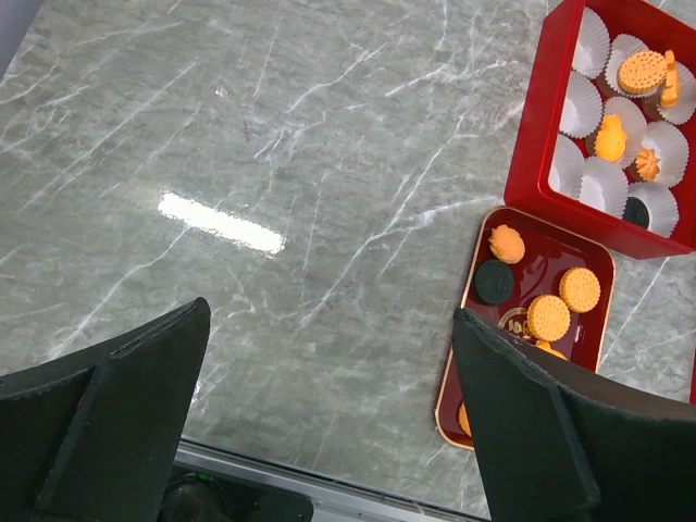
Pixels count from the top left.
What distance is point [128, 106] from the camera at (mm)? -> I'd estimate 371 mm.
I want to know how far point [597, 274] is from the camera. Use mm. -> Approximately 463 mm.
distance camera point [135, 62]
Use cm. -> The depth is 37.6 cm.
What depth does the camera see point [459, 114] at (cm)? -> Estimated at 45.1 cm.
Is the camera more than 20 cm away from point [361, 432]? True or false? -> True.
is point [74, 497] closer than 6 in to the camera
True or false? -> True.
